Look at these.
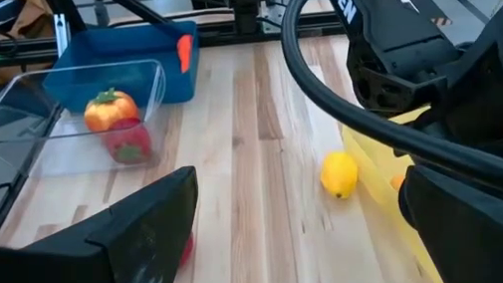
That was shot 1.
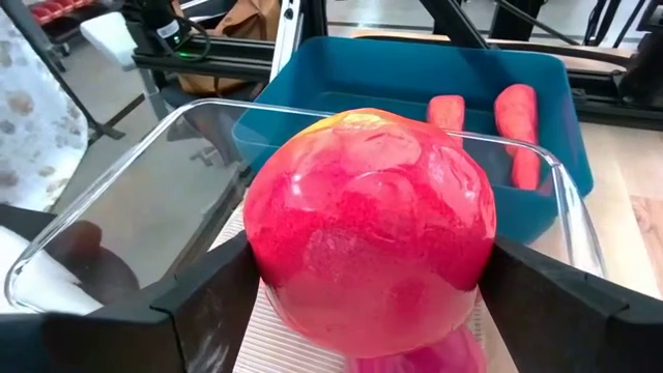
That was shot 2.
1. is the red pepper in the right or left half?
right
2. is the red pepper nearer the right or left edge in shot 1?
left
